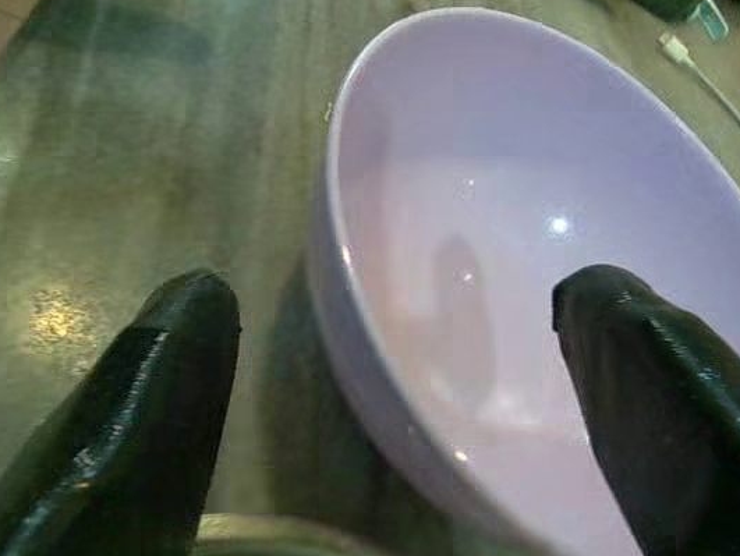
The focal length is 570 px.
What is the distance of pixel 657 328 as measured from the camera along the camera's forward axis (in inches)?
2.91

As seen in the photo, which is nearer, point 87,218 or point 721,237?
point 87,218

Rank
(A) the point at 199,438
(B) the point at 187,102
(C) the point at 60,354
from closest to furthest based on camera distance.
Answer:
(A) the point at 199,438
(C) the point at 60,354
(B) the point at 187,102

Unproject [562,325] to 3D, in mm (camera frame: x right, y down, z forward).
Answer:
(34, 8, 101)

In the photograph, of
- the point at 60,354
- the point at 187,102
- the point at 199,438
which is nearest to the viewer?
the point at 199,438

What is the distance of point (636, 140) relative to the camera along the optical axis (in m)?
0.181

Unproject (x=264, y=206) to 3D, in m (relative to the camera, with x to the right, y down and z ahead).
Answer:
(-0.029, -0.019, 0.153)

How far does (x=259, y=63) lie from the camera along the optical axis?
176 mm

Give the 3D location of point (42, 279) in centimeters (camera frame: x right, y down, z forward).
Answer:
(-7.0, 0.0, 12.0)

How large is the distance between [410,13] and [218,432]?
7.83 inches

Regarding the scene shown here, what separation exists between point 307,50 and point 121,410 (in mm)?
157

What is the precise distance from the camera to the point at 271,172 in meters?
0.159

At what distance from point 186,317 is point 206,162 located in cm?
8.3

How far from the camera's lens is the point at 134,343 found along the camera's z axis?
7.0cm

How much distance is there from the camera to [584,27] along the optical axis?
12.10 inches

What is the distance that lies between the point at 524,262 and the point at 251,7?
124 millimetres

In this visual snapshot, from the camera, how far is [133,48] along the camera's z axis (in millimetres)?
156

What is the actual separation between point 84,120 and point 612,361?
13.2cm

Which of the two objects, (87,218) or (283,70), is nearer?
(87,218)

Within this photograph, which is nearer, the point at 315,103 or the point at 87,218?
the point at 87,218

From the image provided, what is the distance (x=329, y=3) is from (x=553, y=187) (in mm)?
106

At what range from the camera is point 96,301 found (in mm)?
123

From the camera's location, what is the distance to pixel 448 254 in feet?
0.564
